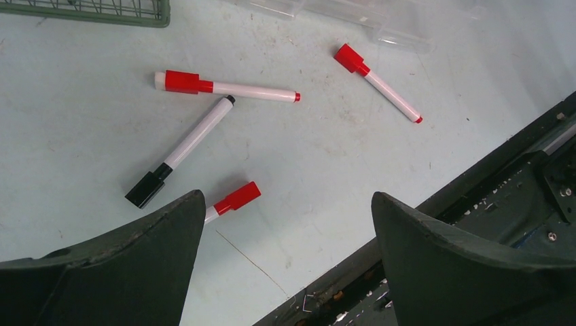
If objects in the photo were listed from top to bottom, which of the red-capped marker at pixel (346, 57) or the red marker at pixel (246, 193) would come earlier?
Answer: The red-capped marker.
From the camera's view, to catch the red marker at pixel (246, 193) before it topples sideways into the red-capped marker at pixel (346, 57), put the support on its left or right side?
Answer: Right.
If a scanner read the photo column by column starting from the right, which would it reach first: the red-capped marker at pixel (346, 57) or the red marker at pixel (246, 193)?
Answer: The red-capped marker.
If the photo is rotated 90 degrees clockwise, which ends up farther left: the red marker at pixel (246, 193) or the red-capped marker at pixel (346, 57)?
Answer: The red marker.
